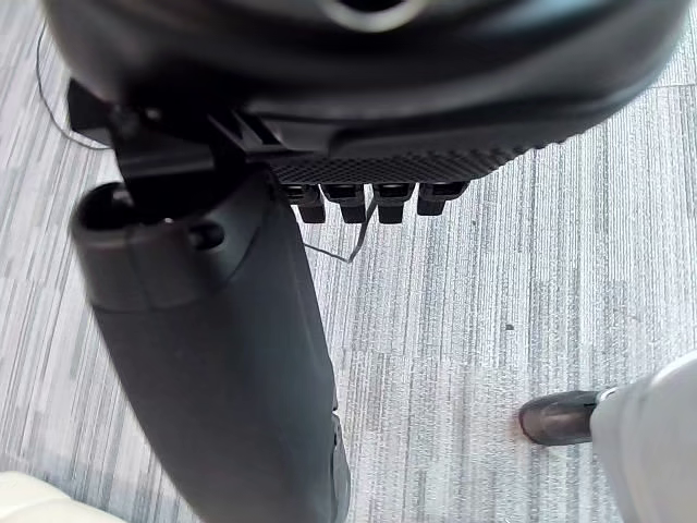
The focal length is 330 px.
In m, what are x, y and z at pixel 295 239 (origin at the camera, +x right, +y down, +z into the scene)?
(-0.013, -0.006, 0.072)

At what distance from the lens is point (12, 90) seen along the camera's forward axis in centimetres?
124.5

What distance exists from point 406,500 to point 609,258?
490 mm

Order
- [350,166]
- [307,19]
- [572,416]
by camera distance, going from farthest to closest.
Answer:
[572,416] → [350,166] → [307,19]

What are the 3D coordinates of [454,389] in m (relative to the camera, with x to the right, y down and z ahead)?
(0.158, 0.199, 0.526)

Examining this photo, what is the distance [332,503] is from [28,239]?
1.35 meters

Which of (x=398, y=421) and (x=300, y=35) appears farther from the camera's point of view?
(x=398, y=421)

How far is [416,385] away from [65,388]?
865 mm

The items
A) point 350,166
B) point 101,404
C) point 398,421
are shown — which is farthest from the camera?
point 101,404

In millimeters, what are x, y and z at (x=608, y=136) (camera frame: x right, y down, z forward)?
(413, -212, 534)

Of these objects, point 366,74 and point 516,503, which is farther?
point 516,503

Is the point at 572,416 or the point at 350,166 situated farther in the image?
the point at 572,416

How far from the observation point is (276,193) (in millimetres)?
64

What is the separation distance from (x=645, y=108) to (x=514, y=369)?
0.48 meters

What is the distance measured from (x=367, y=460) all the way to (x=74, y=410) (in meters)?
0.73

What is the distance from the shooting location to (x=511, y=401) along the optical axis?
50.1 centimetres

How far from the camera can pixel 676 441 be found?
17.7 cm

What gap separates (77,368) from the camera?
0.80 m

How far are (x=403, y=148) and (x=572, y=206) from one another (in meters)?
0.59

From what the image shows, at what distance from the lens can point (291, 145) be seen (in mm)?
56

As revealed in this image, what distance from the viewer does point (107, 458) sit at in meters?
0.71

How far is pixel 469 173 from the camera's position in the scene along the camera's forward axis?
0.253 feet

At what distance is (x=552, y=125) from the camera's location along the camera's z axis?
0.167 ft
